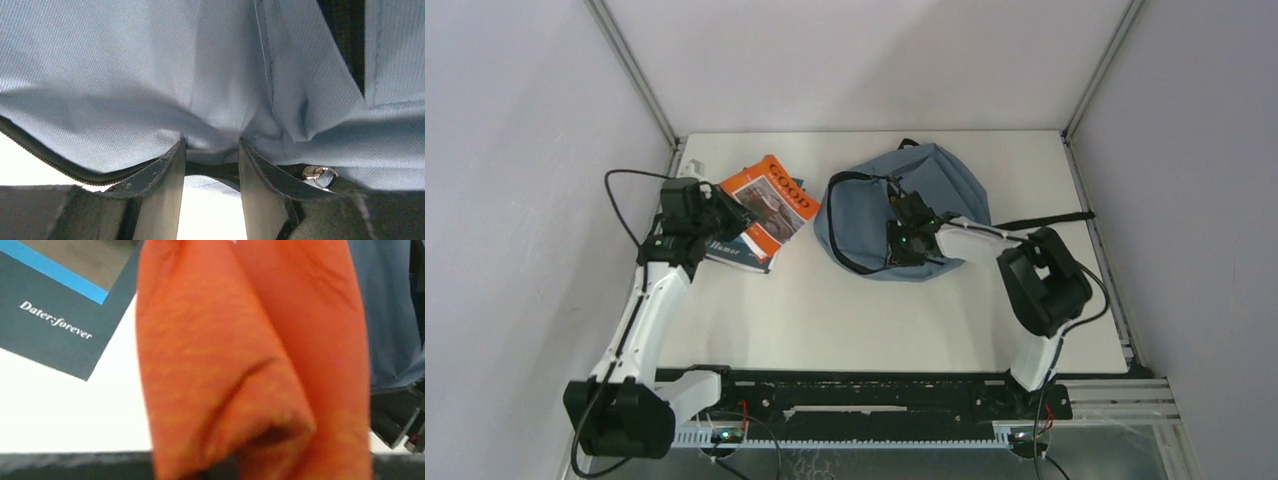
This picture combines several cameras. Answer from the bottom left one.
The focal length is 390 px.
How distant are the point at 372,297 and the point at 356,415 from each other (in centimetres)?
39.9

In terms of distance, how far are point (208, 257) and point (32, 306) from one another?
0.721ft

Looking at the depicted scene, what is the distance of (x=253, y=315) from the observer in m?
0.07

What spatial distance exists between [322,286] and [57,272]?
0.23 metres

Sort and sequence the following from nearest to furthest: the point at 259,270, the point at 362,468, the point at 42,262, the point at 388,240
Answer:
the point at 362,468 → the point at 259,270 → the point at 42,262 → the point at 388,240

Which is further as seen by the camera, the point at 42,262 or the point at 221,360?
the point at 42,262

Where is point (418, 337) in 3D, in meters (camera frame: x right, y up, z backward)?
(0.248, 0.027, -0.442)

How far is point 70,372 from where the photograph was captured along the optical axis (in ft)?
0.96

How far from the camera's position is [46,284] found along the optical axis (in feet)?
0.89

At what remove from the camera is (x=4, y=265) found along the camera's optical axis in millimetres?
258

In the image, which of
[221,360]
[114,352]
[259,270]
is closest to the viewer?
[221,360]

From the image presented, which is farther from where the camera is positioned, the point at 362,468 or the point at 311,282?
the point at 311,282

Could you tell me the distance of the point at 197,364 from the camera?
66 millimetres

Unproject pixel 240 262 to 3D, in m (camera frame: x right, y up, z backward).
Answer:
(0.006, 0.022, -0.088)

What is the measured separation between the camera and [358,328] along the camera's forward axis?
78 mm

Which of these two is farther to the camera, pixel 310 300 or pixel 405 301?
pixel 405 301

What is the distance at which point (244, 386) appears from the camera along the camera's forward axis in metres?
0.06

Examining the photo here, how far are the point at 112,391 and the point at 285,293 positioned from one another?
0.26 metres

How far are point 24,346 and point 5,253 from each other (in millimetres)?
59

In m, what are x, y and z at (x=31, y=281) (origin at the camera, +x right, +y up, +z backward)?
(-0.114, 0.051, -0.268)

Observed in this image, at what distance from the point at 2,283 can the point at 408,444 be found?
37.6 centimetres

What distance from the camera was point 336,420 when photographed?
0.210 feet

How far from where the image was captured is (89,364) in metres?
0.30
